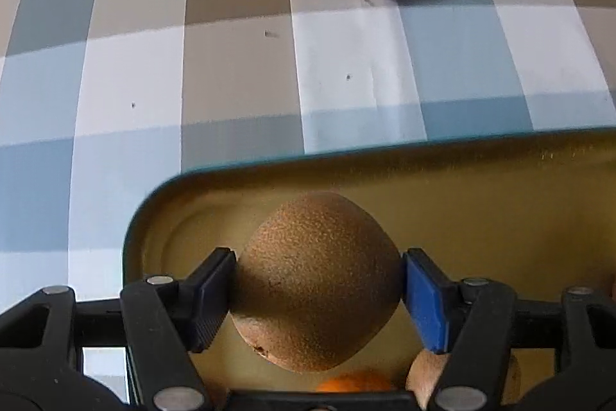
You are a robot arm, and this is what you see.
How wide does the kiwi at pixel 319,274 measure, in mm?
I'd put it at 53 mm.
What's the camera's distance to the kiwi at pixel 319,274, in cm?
Maybe 12.9 cm.
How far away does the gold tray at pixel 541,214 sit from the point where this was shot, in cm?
23.0 cm.
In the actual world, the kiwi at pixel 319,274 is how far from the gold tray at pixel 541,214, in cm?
Roughly 15.3 cm in a straight line.
